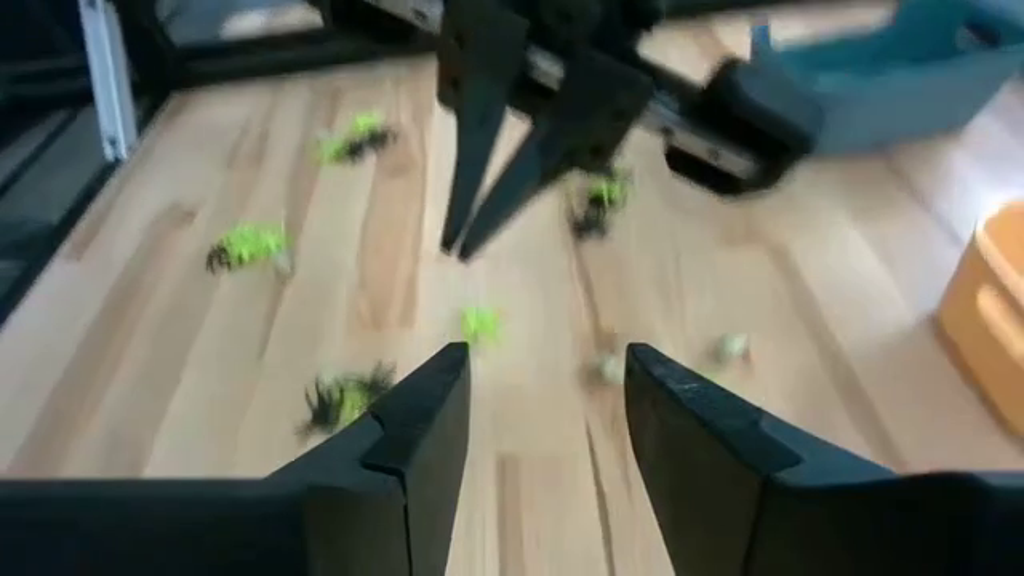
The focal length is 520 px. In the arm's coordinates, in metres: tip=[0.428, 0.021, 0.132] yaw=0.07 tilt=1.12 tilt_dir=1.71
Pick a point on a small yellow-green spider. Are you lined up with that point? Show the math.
Small yellow-green spider: pixel (482, 322)
Where the gripper would land if it went straight down: (582, 561)
Error right in the image ≈ -0.044 m
Error up in the image ≈ 0.123 m
Image right, in the arm's axes = (cos(yaw), sin(yaw)) = (cos(0.07), sin(0.07)) = (0.998, 0.070)
Image up, in the arm's axes = (-sin(yaw), cos(yaw)) = (-0.070, 0.998)
Move = error right * image right + error up * image up = -0.044 * (0.998, 0.070) + 0.123 * (-0.070, 0.998) = (-0.053, 0.120) m
Goal = tip + move = (0.428, 0.021) + (-0.053, 0.120) = (0.375, 0.141) m
Distance to move = sqrt((-0.053)^2 + 0.120^2) = 0.131 m
Lined up (within 0.02 m)? 0.131 >= 0.02, so no
